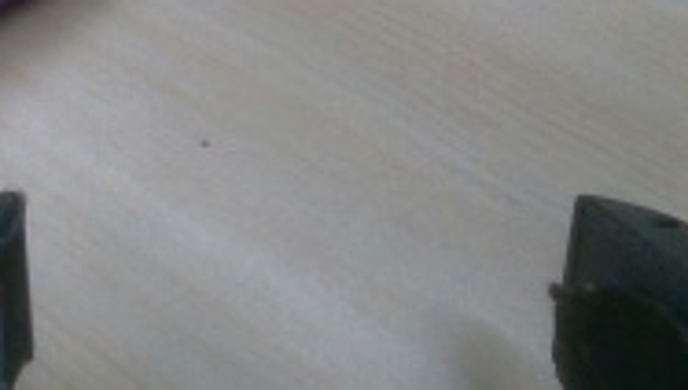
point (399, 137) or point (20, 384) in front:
point (20, 384)
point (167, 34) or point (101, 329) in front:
point (101, 329)
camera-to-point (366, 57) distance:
147 millimeters
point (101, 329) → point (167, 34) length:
56 millimeters
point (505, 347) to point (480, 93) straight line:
45 millimeters
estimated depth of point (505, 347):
129 millimeters
